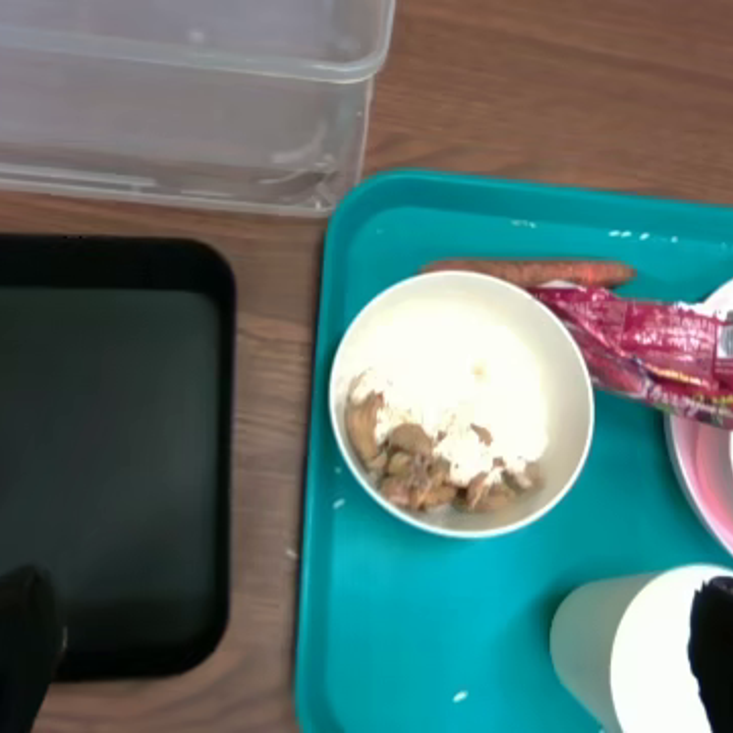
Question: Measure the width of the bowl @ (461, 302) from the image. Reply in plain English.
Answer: A grasp on the bowl @ (461, 302) requires a jaw opening of about 119 mm.

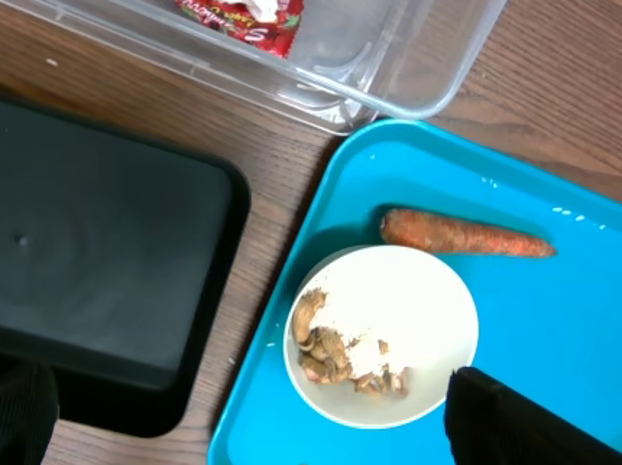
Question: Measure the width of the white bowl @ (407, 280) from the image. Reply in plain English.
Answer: A grasp on the white bowl @ (407, 280) requires a jaw opening of about 118 mm.

